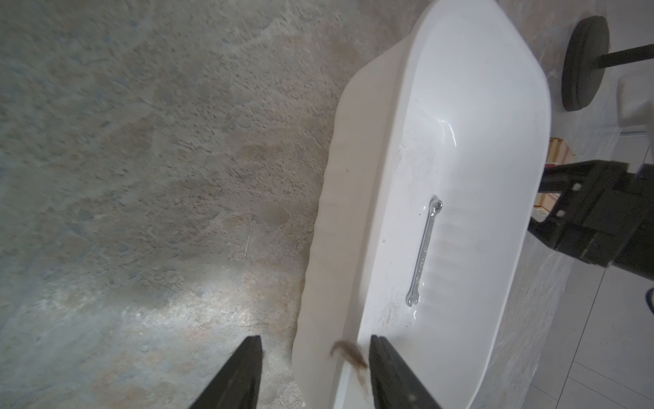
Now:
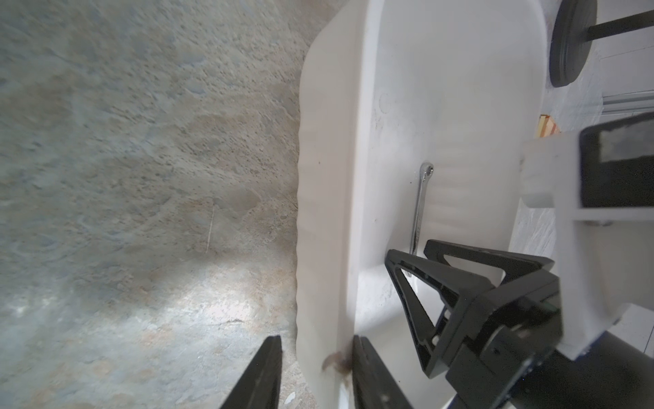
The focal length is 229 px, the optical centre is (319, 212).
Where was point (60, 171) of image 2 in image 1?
[138, 191]
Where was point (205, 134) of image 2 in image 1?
[249, 161]
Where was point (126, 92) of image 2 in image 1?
[192, 128]
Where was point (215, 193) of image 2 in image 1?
[253, 210]
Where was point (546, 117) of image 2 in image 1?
[558, 140]
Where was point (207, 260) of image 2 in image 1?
[244, 268]
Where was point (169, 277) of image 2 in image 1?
[212, 281]
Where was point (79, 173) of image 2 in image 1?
[152, 193]
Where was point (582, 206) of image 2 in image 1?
moved
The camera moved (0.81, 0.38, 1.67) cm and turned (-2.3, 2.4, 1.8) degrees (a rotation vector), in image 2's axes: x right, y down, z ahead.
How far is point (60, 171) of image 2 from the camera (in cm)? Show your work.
Same point in image 1: (138, 191)
Lens distortion: small
Corrected for the turn = (138, 191) rotated by (2.3, -2.4, -1.8) degrees = (120, 187)
Parallax in x = 120 - 60 = 60 px
Pixels from centre = 120 - 319 = -199 px
Depth = (focal length * move right - pixels from centre * move ahead) / parallax = (229 * 0.81 - (-199) * 1.67) / 60 = (185.49 - (-332.33)) / 60 = 517.82 / 60 = 8.6 cm
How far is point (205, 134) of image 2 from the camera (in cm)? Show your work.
Same point in image 1: (249, 161)
Lens distortion: small
Corrected for the turn = (249, 161) rotated by (2.3, -2.4, -1.8) degrees = (236, 153)
Parallax in x = 236 - 205 = 31 px
Pixels from centre = 236 - 319 = -83 px
Depth = (focal length * move right - pixels from centre * move ahead) / parallax = (229 * 0.81 - (-83) * 1.67) / 31 = (185.49 - (-138.61)) / 31 = 324.1 / 31 = 10.5 cm
